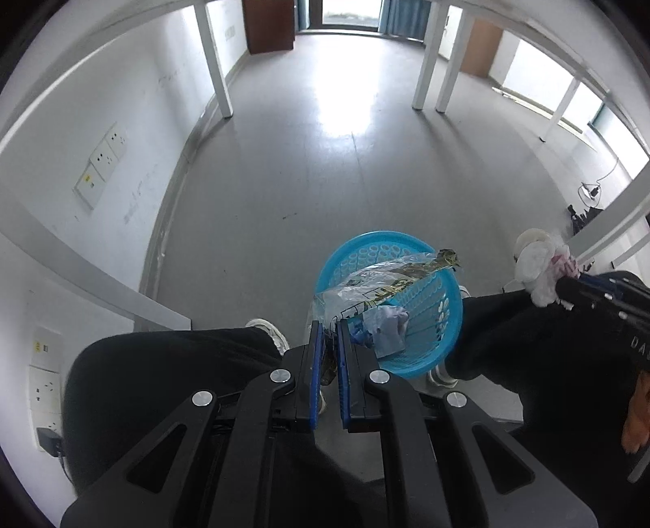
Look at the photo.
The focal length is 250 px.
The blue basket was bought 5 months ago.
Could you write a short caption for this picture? Gripper over a basket of discarded wrappers
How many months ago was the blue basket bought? 5 months ago
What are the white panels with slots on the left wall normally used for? plugging in electrical devices
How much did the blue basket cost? The photo doesn't show what the basket cost, so I can't tell.
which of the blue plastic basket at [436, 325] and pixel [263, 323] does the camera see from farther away Pixel [263, 323].
